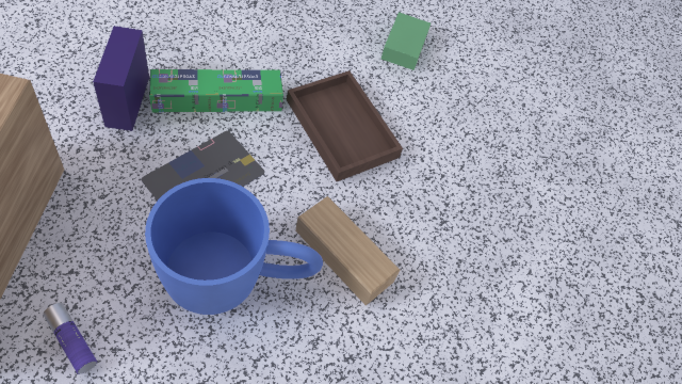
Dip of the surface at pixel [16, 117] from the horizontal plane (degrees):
90
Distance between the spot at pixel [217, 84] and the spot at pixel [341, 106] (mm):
111
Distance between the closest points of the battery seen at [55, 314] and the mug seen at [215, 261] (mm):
62
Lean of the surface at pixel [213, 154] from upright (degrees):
90
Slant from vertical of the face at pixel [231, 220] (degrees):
7
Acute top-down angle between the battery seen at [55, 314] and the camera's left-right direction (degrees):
52
